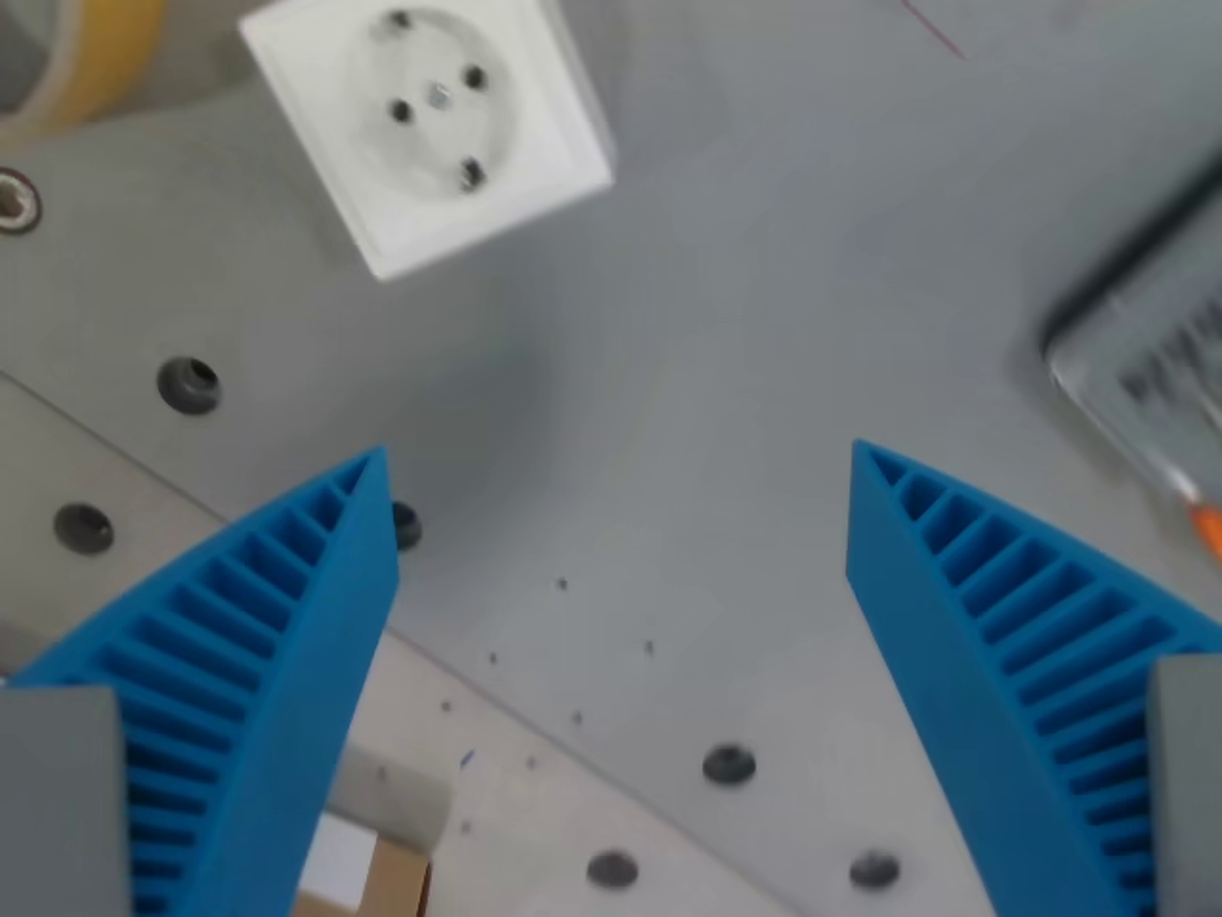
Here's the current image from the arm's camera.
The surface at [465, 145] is 34 millimetres above the table.
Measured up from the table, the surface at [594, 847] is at 0 millimetres.
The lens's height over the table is 309 millimetres.
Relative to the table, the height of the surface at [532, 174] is 49 millimetres.
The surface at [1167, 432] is 16 millimetres above the table.
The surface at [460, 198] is 48 millimetres above the table.
